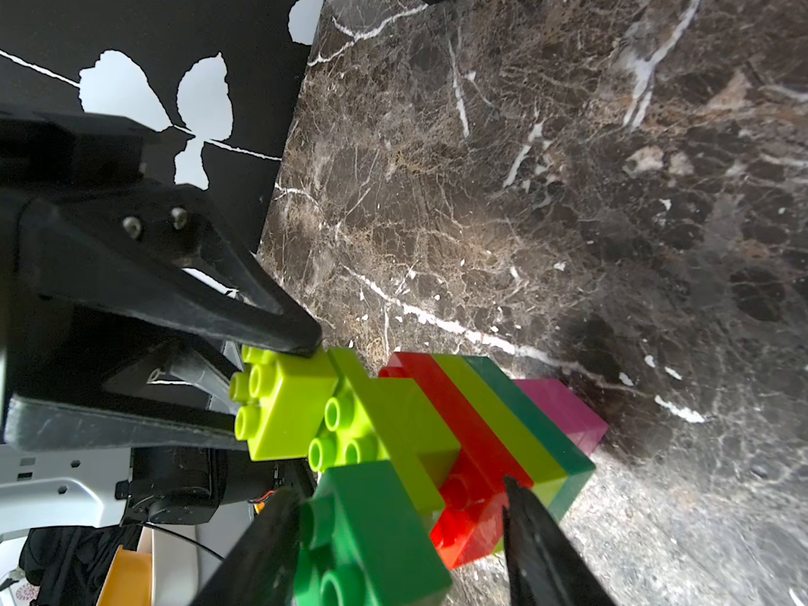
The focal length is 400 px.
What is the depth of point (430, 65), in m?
0.323
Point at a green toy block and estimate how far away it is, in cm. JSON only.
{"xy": [370, 568], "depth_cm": 7.9}
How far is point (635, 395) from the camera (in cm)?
17.5
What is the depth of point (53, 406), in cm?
11.7
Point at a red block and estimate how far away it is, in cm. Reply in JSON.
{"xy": [469, 528], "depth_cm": 11.8}
